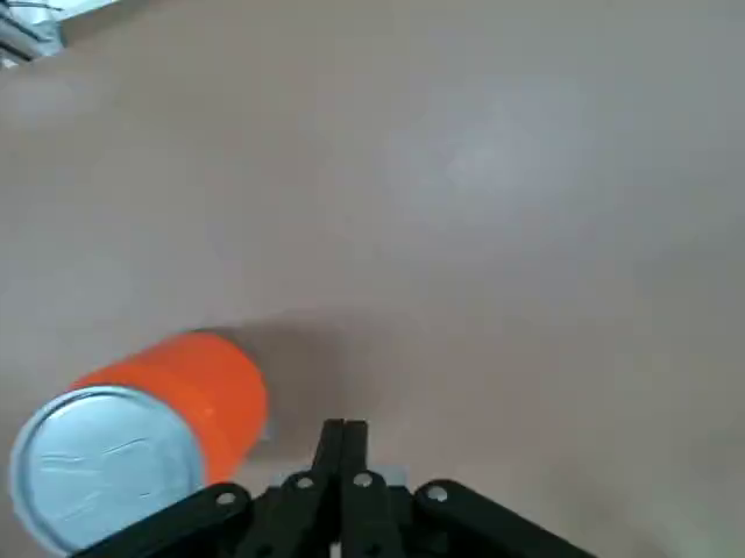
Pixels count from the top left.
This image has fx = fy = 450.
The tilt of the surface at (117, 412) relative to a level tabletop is 3°.
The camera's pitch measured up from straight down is 5°.
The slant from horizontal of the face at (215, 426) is 86°.
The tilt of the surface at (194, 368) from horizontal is 90°.
